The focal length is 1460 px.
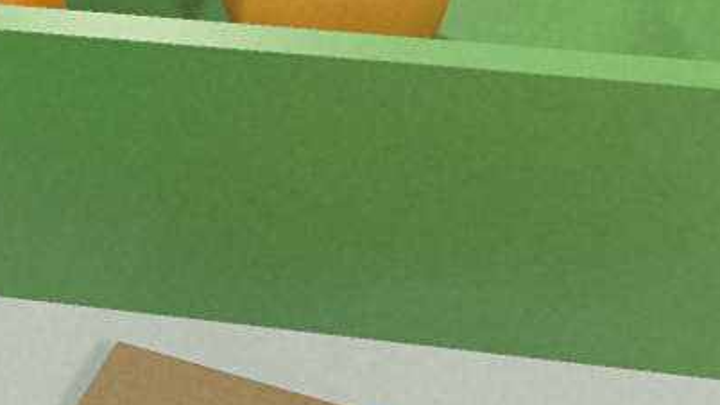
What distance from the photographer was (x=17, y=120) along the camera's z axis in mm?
411

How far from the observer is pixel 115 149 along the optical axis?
1.347ft

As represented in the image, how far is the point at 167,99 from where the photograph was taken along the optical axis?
1.278ft

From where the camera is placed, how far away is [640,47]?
52.1 centimetres
